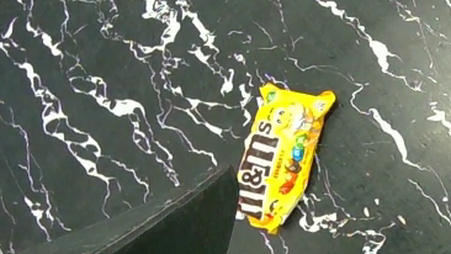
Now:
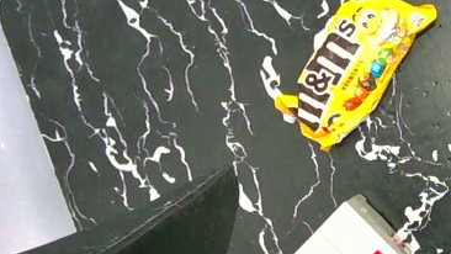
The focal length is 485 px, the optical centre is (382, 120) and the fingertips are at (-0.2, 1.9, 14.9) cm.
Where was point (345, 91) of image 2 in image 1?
[277, 178]
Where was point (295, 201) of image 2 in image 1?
out of view
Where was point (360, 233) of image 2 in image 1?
out of view
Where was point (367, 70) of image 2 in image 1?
[290, 157]
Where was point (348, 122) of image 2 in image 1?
[286, 204]
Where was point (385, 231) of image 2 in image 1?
out of view
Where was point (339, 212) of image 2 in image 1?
out of view
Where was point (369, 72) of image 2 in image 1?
[291, 157]
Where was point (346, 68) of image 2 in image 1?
[272, 159]
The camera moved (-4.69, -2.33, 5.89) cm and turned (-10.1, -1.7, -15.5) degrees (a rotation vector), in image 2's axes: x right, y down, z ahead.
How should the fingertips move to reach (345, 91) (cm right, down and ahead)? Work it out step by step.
Same point in image 1: (277, 178)
Lens distortion: small
With the camera's turn undone = (277, 178) rotated by (10.1, 1.7, 15.5) degrees = (292, 65)
Shift in x = 292 − 345 = -53 px
Pixels from centre = 292 − 382 = -90 px
Depth = (focal length × move right − pixels from centre × move ahead) ÷ shift = (485 × (-4.69) − (-90) × 5.89) ÷ (-53) = (-2274.65 − (-530.1)) ÷ (-53) = -1744.55 ÷ (-53) = 32.9 cm
Right of the camera = (x − centre x) × depth ÷ focal length = (345 − 382) × 32.9 ÷ 485 = -2.5 cm
Down from the camera = (y − centre y) × depth ÷ focal length = (91 − 120) × 32.9 ÷ 485 = -2.0 cm
Offset = (right, down, depth) − fingertips = (-2.5, -2.0, 32.9) − (-0.2, 1.9, 14.9) = (-2.3, -3.9, 18.0) cm
Is that point where the fingertips would close? no
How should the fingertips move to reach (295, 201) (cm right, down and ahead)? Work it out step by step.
Same point in image 1: out of view, so can't triangulate
Depth ≈ 35.0 cm
Right of the camera = (x − centre x) × depth ÷ focal length = (295 − 382) × 35.0 ÷ 485 = -6.3 cm
Down from the camera = (y − centre y) × depth ÷ focal length = (201 − 120) × 35.0 ÷ 485 = 5.8 cm
Offset = (right, down, depth) − fingertips = (-6.3, 5.8, 35.0) − (-0.2, 1.9, 14.9) = (-6.1, 3.9, 20.1) cm
Is that point where the fingertips would close? no
